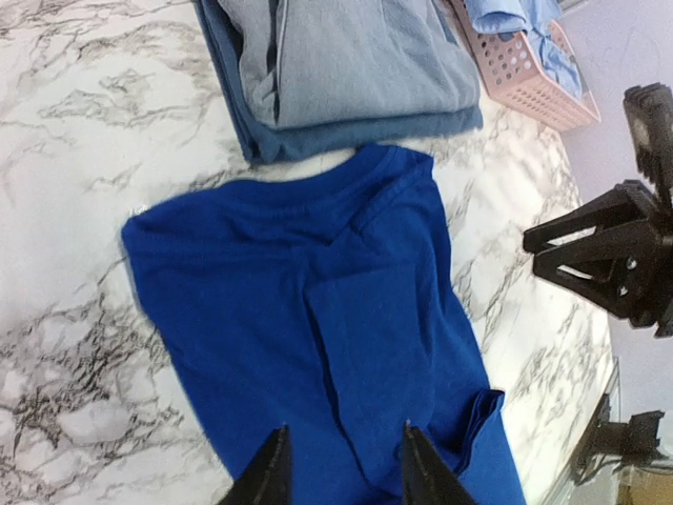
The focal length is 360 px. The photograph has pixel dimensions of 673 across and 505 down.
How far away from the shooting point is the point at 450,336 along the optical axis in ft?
0.857

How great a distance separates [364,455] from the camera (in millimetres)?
200

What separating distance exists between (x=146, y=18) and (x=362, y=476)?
339mm

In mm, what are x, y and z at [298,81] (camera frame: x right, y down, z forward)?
(-26, -102, 186)

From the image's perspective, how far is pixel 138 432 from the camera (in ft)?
0.491

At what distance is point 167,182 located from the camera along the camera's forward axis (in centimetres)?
18.0

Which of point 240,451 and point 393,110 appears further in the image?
point 393,110

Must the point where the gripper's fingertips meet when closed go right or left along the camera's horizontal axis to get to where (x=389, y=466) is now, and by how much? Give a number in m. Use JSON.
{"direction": "right", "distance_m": 0.030}

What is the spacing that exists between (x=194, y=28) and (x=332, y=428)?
0.279 meters

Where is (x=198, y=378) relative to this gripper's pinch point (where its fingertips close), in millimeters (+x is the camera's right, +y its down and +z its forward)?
(-75, 7, 71)

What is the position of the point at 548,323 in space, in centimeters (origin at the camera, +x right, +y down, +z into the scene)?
(25.8, 8.0, 39.1)

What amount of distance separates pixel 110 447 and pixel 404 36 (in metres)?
0.339

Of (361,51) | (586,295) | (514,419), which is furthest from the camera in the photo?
(514,419)

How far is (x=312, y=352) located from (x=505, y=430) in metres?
0.255

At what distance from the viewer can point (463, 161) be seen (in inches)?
13.12

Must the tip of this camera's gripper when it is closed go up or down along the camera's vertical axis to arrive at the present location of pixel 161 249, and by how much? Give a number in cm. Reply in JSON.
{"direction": "up", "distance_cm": 5.8}

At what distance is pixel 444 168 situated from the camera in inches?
12.36

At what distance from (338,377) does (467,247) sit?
0.599 ft

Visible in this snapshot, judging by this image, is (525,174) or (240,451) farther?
(525,174)

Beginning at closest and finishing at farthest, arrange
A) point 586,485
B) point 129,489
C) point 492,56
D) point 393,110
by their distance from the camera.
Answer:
point 129,489 → point 393,110 → point 492,56 → point 586,485

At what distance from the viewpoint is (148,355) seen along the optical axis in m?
0.161

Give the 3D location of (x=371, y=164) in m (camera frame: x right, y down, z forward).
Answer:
(0.021, -0.069, 0.251)

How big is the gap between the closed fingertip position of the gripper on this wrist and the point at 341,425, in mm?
113

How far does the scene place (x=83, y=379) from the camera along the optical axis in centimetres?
13.9

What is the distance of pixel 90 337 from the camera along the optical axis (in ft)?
0.478

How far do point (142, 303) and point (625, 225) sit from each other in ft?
0.881
